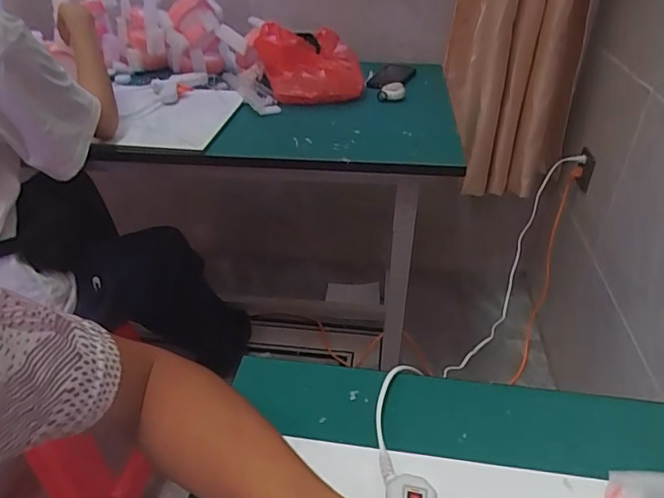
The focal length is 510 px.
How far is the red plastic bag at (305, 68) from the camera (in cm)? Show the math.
Opposite edges: (247, 36), (363, 90)
Physical size: about 27.9 cm
Size in the image = sqrt((363 - 247)^2 + (90 - 36)^2) = 128 px
Depth = focal length * physical size / size in the image = 510 * 27.9 / 128 = 111.2 cm
